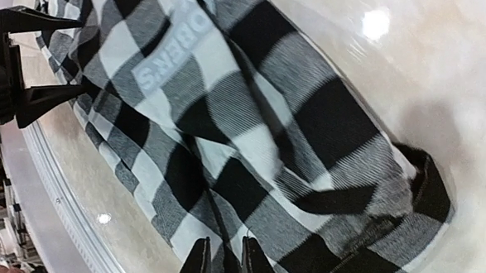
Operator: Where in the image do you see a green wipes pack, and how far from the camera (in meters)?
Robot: I can't answer that: there isn't a green wipes pack in the photo.
